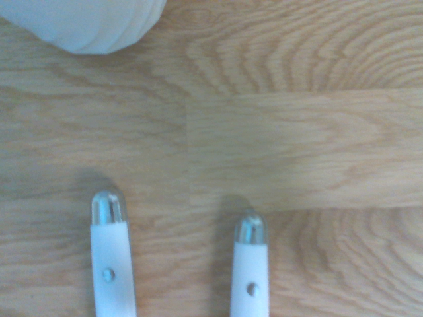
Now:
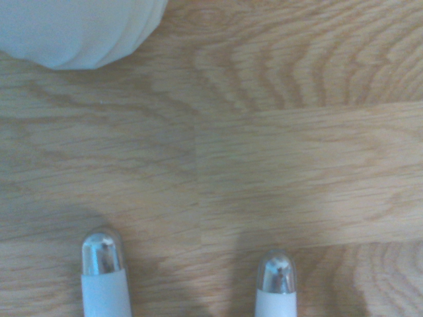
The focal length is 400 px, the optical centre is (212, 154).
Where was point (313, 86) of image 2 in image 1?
[284, 75]
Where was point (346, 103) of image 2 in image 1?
[311, 90]
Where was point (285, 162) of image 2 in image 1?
[260, 137]
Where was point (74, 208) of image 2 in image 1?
[85, 171]
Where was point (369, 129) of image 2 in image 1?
[330, 112]
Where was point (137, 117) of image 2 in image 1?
[138, 97]
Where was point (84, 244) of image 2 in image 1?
[94, 199]
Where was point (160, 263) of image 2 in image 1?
[155, 221]
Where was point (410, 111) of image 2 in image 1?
[363, 97]
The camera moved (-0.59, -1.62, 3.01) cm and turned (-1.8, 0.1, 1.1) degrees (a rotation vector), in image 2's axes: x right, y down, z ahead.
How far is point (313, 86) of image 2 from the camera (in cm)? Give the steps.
In image 1: (284, 75)
Lens distortion: small
Corrected for the turn = (284, 75) rotated by (1.8, -0.1, -1.1) degrees = (282, 61)
Parallax in x = 282 - 313 = -31 px
Pixels from centre = 282 - 212 = 70 px
Depth = (focal length × move right - pixels from centre × move ahead) / parallax = (400 × (-0.59) - 70 × 3.01) / (-31) = (-236 - 210.7) / (-31) = -446.7 / (-31) = 14.4 cm
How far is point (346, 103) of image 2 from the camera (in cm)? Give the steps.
In image 1: (311, 90)
Lens distortion: small
Corrected for the turn = (311, 90) rotated by (1.8, -0.1, -1.1) degrees = (309, 75)
Parallax in x = 309 - 346 = -37 px
Pixels from centre = 309 - 212 = 97 px
Depth = (focal length × move right - pixels from centre × move ahead) / parallax = (400 × (-0.59) - 97 × 3.01) / (-37) = (-236 - 291.97) / (-37) = -527.97 / (-37) = 14.3 cm
